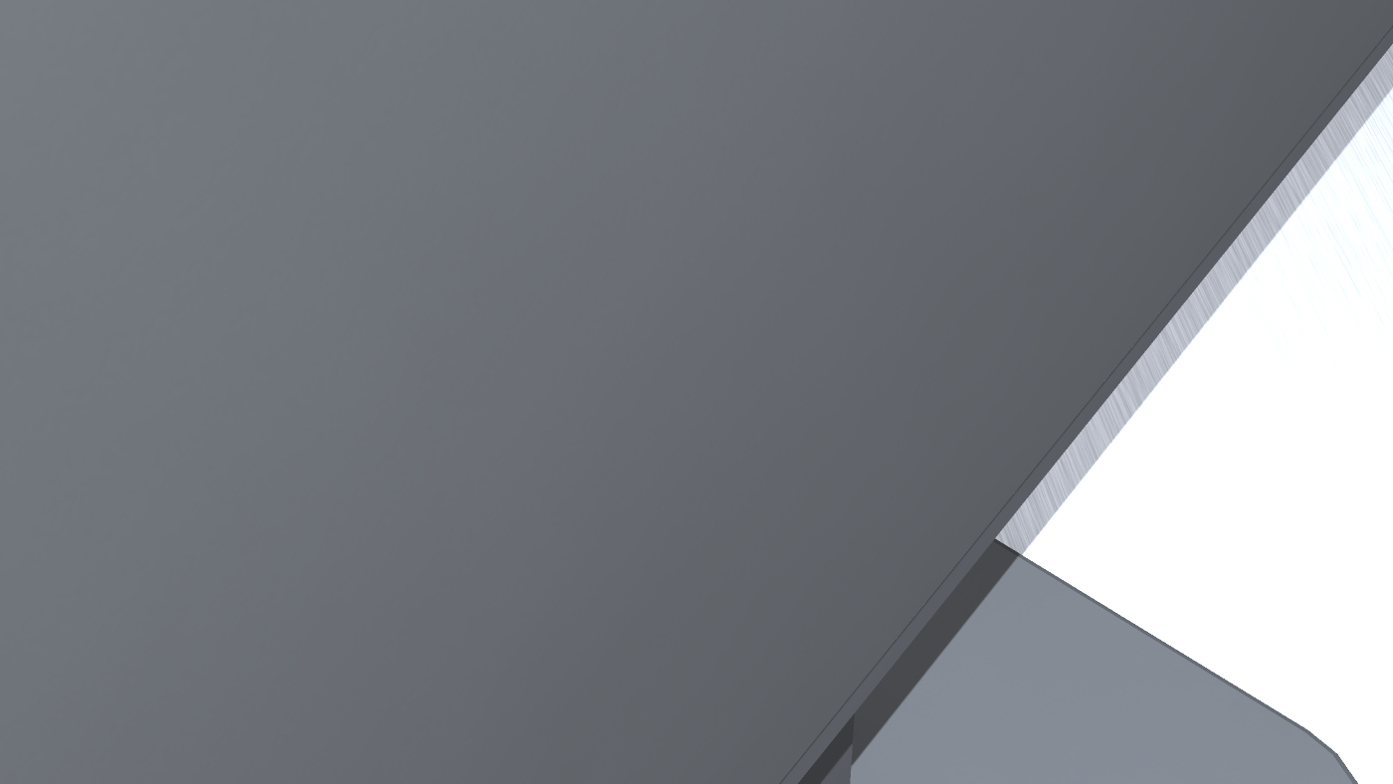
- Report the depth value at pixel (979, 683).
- 50.7 cm.
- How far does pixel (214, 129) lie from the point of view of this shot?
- Looks like 16.3 cm.
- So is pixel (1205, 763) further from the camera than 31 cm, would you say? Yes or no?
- Yes
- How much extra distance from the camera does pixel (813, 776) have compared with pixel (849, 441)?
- Roughly 11.9 cm farther from the camera.
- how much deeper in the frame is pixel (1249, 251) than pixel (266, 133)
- 41.8 cm farther.
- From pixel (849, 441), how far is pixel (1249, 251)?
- roughly 29.8 cm
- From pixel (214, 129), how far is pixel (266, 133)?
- Looks like 0.6 cm.
